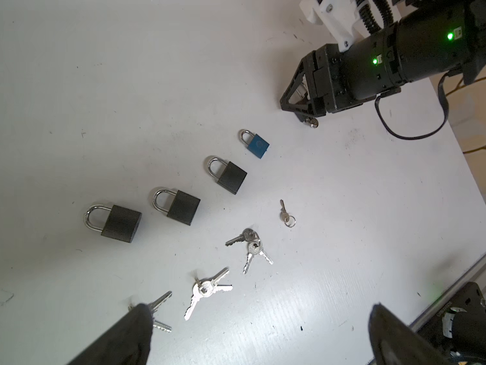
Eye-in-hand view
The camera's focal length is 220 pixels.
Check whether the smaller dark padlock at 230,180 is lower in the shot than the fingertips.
no
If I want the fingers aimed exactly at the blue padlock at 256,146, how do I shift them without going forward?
0.3 cm to the left, 0.8 cm up
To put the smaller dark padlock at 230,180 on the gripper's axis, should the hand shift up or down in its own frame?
down
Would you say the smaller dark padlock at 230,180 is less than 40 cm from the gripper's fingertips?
yes
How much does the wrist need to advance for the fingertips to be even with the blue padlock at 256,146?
~23.6 cm
